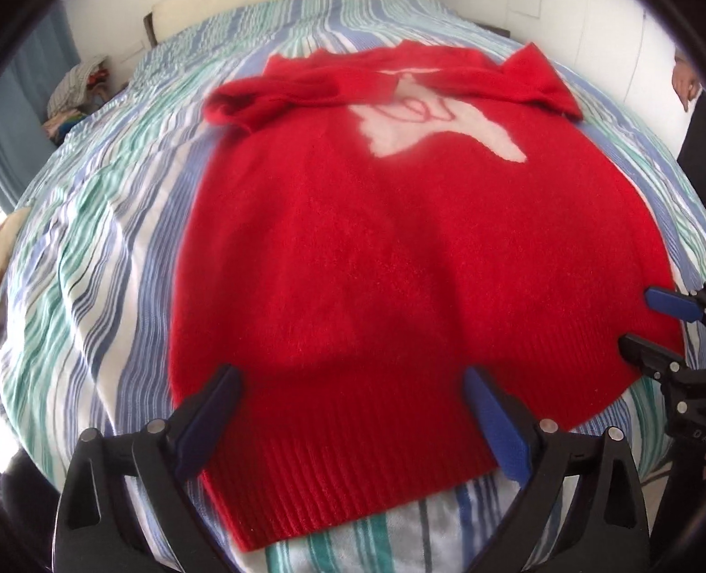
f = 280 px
Where in the image can you see the red knitted sweater? Write "can't see it" for anything that's not in the picture.
[398, 262]

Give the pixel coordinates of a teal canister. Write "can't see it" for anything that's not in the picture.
can't see it

Of the spot at pixel [478, 94] and the spot at pixel [381, 145], which sits deeper in the scene? Answer in a sentence.
Between the spot at pixel [381, 145] and the spot at pixel [478, 94], the one that lies farther from the camera is the spot at pixel [478, 94].

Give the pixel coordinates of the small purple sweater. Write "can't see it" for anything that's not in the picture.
can't see it

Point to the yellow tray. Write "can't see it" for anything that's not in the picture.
can't see it

